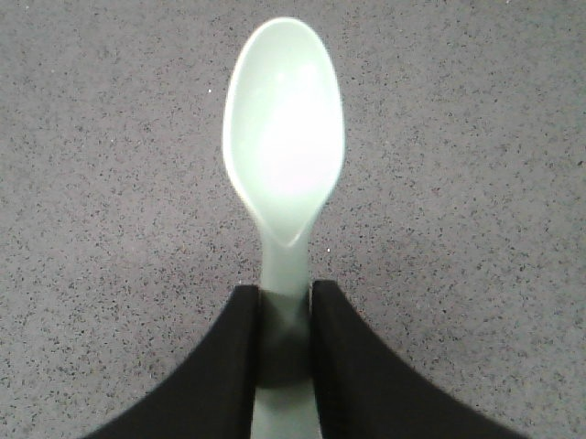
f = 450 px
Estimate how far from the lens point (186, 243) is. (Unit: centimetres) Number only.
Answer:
38.0
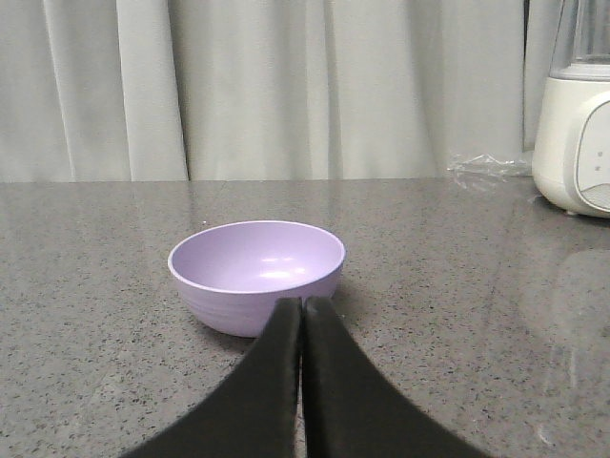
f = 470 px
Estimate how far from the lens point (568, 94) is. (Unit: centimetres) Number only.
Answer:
55.0
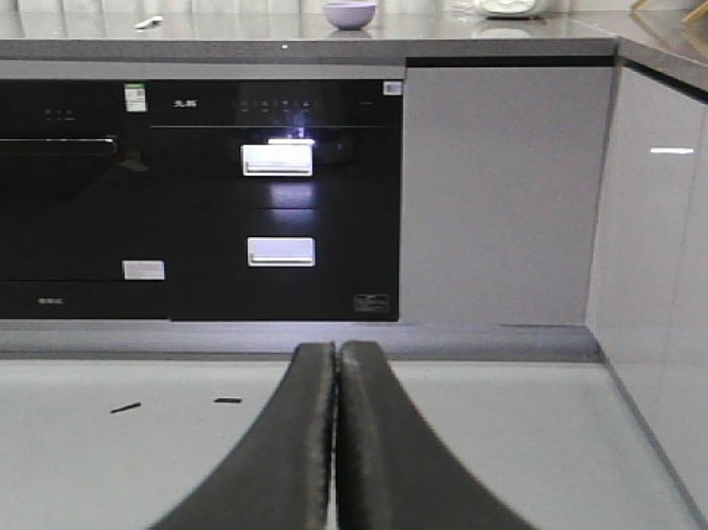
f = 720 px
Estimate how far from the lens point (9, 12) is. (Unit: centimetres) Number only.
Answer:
207.3
